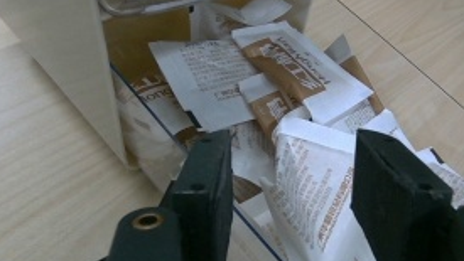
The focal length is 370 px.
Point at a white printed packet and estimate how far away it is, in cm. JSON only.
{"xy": [284, 53], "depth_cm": 18.9}
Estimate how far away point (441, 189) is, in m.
0.072
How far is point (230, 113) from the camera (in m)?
0.166
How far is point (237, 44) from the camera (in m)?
0.187
